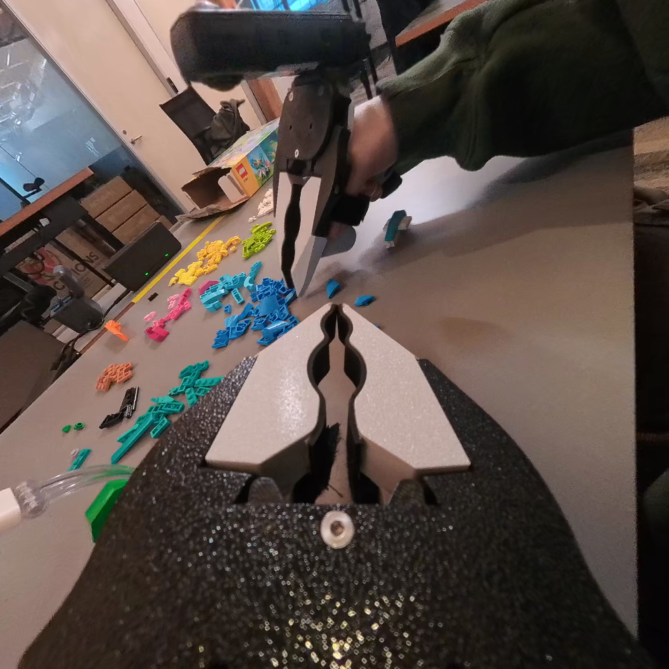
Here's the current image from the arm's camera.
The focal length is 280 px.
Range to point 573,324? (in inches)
6.0 inches

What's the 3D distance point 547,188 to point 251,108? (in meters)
5.587 meters

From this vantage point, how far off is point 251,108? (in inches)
173.0 inches

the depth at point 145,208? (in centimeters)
347.8 centimeters

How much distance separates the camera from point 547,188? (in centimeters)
22.7 centimeters

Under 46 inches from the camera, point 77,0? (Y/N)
N

